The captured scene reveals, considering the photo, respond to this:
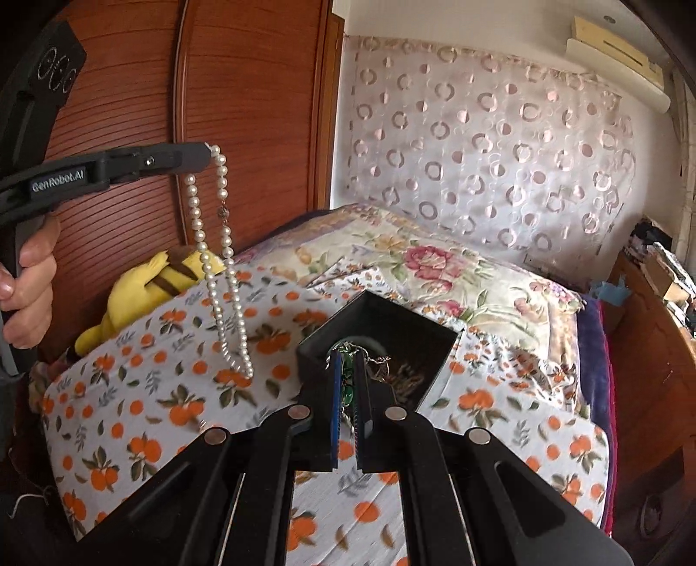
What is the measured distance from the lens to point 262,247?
37.49 inches

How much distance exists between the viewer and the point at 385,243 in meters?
1.192

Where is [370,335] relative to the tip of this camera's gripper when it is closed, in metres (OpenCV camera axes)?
(0.030, 0.016, 0.210)

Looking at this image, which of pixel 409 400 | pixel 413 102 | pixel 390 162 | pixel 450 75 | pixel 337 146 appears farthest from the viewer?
pixel 337 146

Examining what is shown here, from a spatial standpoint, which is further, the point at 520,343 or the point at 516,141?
the point at 516,141

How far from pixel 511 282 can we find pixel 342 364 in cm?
115.3

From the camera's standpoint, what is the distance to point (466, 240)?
1.913m

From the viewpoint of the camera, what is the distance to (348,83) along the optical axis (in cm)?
172.3

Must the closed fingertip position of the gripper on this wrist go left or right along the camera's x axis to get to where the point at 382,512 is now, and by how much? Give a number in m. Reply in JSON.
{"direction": "right", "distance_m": 0.029}

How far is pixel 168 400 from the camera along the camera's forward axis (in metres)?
0.238

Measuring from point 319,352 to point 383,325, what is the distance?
0.090m

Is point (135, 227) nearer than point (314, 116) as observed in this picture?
Yes

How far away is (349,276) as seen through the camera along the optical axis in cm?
90.8

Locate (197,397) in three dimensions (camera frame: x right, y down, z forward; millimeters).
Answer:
(-167, 116, 249)

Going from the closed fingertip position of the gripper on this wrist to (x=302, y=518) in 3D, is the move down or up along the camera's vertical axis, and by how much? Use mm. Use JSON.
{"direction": "down", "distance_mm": 152}

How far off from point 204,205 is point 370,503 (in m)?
0.977

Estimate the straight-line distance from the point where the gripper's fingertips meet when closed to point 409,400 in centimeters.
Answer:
13.8

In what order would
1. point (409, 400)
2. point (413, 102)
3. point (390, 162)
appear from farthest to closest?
point (390, 162)
point (413, 102)
point (409, 400)

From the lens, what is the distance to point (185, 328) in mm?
331

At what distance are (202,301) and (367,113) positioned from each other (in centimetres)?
208.0

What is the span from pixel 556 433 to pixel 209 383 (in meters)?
0.419

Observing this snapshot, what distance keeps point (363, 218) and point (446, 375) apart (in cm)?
114.1

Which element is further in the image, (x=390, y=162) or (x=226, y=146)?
(x=390, y=162)

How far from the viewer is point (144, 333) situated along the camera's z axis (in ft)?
1.022

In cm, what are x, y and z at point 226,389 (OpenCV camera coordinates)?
(-13.4, 10.6, 26.4)

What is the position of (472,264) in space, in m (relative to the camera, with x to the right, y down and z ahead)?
(0.566, -0.134, 1.109)

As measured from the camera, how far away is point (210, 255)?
2.071 feet
